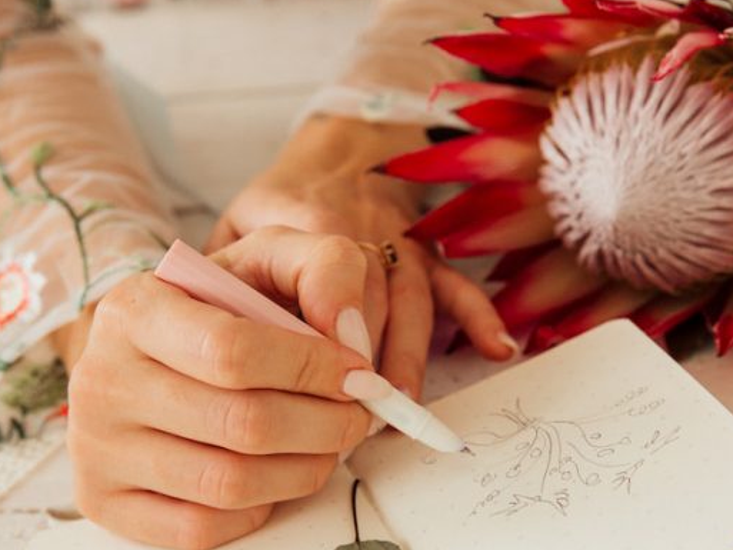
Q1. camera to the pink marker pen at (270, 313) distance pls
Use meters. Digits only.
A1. 0.515

